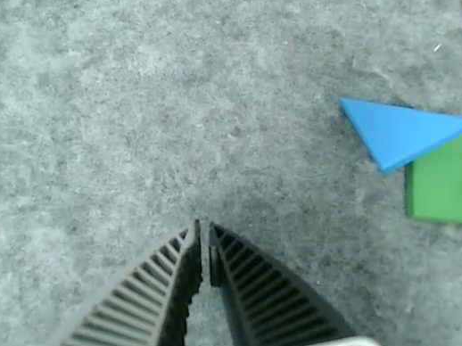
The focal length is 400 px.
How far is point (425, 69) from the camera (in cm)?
15.6
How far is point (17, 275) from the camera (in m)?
0.14
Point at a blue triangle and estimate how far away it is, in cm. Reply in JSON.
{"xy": [400, 132], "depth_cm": 13.6}
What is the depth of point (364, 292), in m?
0.14
